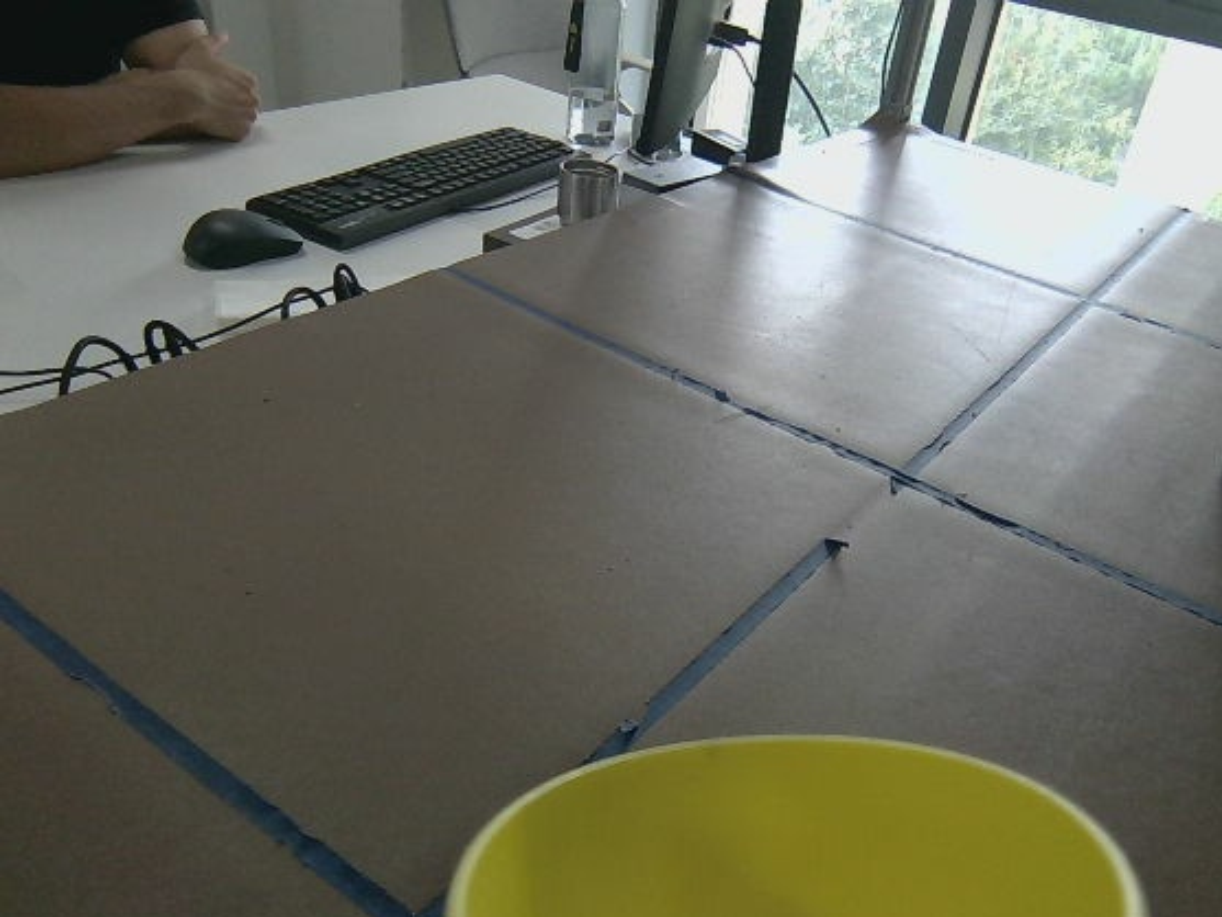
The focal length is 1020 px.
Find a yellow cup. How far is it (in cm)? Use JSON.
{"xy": [793, 893], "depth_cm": 13.9}
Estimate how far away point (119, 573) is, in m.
0.471
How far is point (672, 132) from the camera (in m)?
1.011
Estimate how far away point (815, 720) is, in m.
0.452
